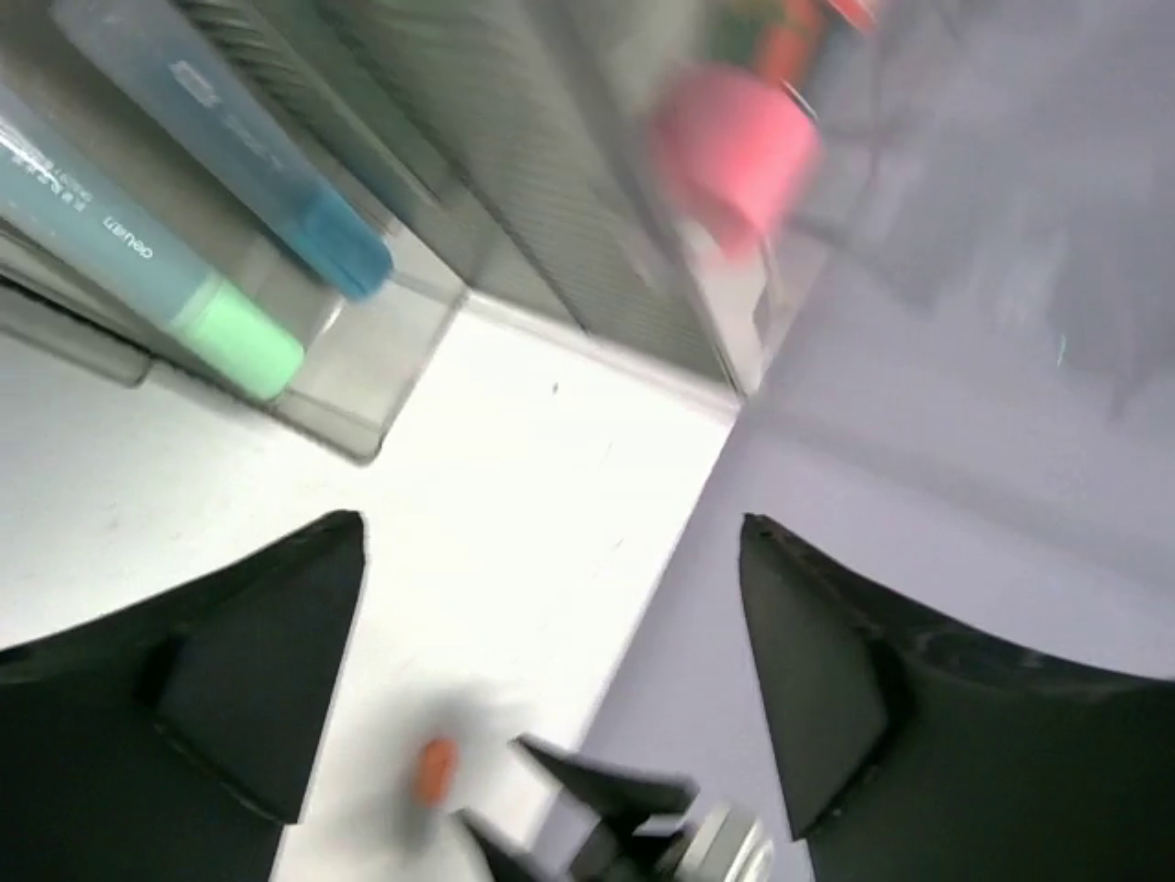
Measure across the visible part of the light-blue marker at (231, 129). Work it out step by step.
Real span: about 2.3 cm
Edge pixels: (200, 163), (258, 101)
Apparent span = sqrt((258 - 200)^2 + (163 - 101)^2) = 85 px
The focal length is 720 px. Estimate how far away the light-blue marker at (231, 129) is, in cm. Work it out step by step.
Distance from the camera = focal length * real span / apparent span = 720 * 2.3 / 85 = 19.5 cm
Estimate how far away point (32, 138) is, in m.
0.165
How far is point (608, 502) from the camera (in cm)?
57.7
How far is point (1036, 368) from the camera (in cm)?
62.5
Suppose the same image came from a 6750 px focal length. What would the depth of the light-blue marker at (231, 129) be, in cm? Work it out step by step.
Distance from the camera = focal length * real span / apparent span = 6750 * 2.3 / 85 = 182.6 cm
